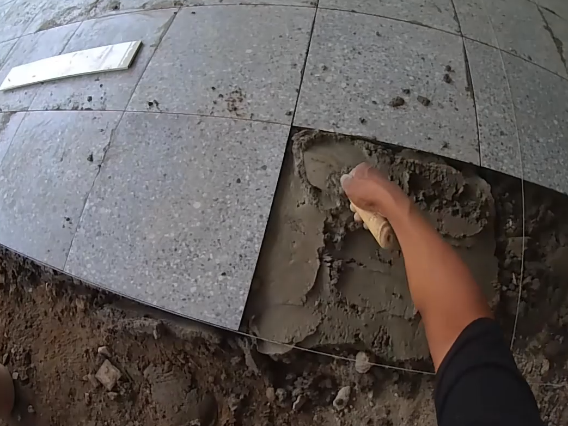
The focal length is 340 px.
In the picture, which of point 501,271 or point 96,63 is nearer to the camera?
point 501,271

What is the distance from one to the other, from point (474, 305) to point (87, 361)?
73.7 centimetres

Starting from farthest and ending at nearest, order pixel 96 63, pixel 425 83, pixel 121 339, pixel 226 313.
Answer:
pixel 96 63, pixel 425 83, pixel 121 339, pixel 226 313

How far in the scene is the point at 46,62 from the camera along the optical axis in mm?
806

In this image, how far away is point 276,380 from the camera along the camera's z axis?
1.812ft

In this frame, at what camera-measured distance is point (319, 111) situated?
65.9cm

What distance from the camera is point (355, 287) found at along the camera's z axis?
0.558 m

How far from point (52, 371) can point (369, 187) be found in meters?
0.788

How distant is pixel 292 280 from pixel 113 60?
2.374 feet

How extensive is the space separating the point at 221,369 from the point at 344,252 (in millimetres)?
312

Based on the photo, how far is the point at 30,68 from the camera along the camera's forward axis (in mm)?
804

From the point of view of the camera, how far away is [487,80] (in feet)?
2.198

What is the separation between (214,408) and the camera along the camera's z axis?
547 millimetres

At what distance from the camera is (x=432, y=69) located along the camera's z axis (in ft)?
2.249

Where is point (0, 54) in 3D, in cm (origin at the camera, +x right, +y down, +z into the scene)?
(-116.2, -71.4, 92.1)

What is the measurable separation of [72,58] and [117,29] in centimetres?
16.8

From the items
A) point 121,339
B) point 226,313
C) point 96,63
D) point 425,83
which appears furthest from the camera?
point 96,63

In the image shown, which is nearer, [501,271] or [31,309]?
[501,271]

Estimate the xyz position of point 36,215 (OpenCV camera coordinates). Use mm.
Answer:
(-578, 1, 636)

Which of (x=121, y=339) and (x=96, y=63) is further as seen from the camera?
(x=96, y=63)

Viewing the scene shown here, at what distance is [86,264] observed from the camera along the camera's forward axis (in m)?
0.587

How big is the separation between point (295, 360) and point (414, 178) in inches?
15.70

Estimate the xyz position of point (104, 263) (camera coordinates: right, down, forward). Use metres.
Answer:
(-0.348, 0.098, 0.583)
